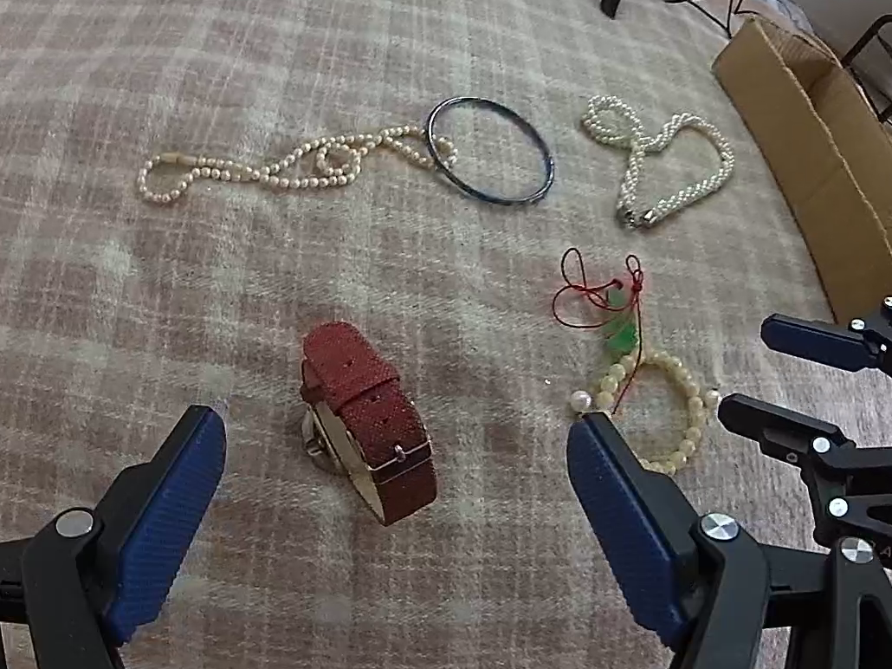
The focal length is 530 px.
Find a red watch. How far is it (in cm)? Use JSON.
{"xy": [361, 426], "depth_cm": 13.6}
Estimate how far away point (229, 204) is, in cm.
21.1
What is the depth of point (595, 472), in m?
0.094
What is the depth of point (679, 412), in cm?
21.5
